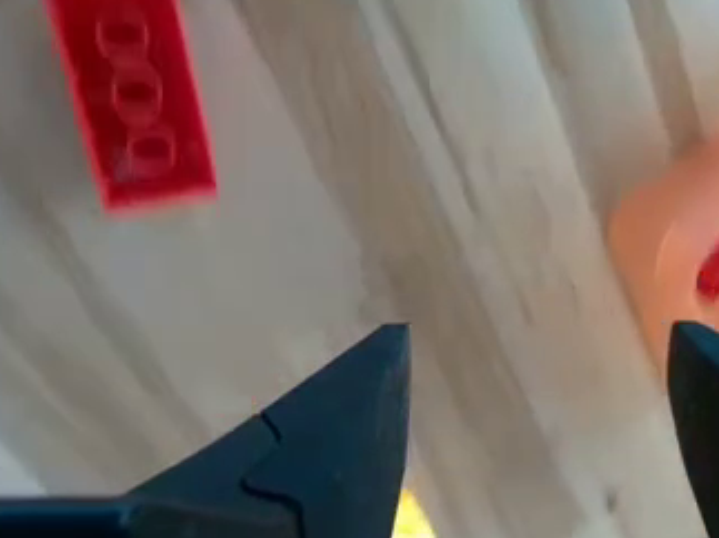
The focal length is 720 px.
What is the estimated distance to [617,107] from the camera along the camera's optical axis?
0.901 feet

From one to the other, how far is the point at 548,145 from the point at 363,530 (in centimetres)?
21.9

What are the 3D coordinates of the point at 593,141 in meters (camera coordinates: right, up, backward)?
(0.094, 0.051, -0.277)

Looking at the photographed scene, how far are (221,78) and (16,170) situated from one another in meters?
0.065

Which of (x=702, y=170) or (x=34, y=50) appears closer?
(x=34, y=50)

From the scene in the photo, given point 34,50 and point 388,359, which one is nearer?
point 388,359

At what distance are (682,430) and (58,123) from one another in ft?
0.653

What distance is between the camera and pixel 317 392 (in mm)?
83

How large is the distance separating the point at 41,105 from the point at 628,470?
293mm

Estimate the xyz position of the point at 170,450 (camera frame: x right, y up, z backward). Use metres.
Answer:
(-0.065, -0.064, -0.275)

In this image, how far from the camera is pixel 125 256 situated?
0.812ft

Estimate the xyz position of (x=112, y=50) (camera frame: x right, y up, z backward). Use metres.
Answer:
(-0.066, 0.060, -0.206)

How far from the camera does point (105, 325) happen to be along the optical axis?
253 mm

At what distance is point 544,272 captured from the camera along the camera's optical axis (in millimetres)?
292

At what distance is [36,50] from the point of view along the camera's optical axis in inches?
8.67

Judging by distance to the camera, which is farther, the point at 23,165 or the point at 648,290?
the point at 648,290

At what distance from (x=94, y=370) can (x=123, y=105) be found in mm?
94

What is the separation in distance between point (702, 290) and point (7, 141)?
258 mm

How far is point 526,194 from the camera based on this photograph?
0.277 metres

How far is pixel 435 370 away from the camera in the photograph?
29.4 cm

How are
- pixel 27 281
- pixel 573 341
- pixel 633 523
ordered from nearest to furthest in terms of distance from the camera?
pixel 27 281
pixel 573 341
pixel 633 523

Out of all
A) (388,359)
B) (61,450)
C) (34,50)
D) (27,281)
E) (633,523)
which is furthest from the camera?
(633,523)

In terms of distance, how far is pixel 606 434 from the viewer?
332 millimetres
